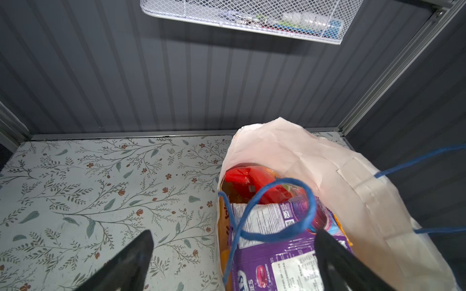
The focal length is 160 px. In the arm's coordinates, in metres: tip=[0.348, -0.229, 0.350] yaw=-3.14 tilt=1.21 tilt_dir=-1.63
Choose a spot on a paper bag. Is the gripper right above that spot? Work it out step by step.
Paper bag: at (302, 156)
Where the gripper would land: (205, 288)
Offset right in the picture ≈ 0.146 m
Offset up in the picture ≈ 0.159 m
Picture right, in the arm's axes = (cos(yaw), sin(yaw)) = (cos(-3.14), sin(-3.14)) = (-1.000, -0.002)
Picture up, in the arm's axes = (-sin(yaw), cos(yaw)) = (0.002, -1.000)
Move = offset right * picture right + offset up * picture up = 0.146 * (-1.000, -0.002) + 0.159 * (0.002, -1.000) = (-0.146, -0.159) m
New position = tip + move = (0.348, -0.229) + (-0.146, -0.159) = (0.202, -0.388) m
Length of the move = sqrt((-0.146)^2 + (-0.159)^2) = 0.216 m
Lined up (within 0.02 m)? 0.216 >= 0.02, so no
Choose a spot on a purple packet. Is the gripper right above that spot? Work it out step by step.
Purple packet: at (277, 257)
Where the gripper would land: (205, 288)
Offset right in the picture ≈ 0.069 m
Offset up in the picture ≈ 0.011 m
Picture right, in the arm's axes = (cos(yaw), sin(yaw)) = (cos(-3.14), sin(-3.14)) = (-1.000, -0.002)
Picture up, in the arm's axes = (-sin(yaw), cos(yaw)) = (0.002, -1.000)
Move = offset right * picture right + offset up * picture up = 0.069 * (-1.000, -0.002) + 0.011 * (0.002, -1.000) = (-0.069, -0.011) m
New position = tip + move = (0.348, -0.229) + (-0.069, -0.011) = (0.279, -0.240) m
Length of the move = sqrt((-0.069)^2 + (-0.011)^2) = 0.070 m
Lined up (within 0.02 m)? 0.070 >= 0.02, so no
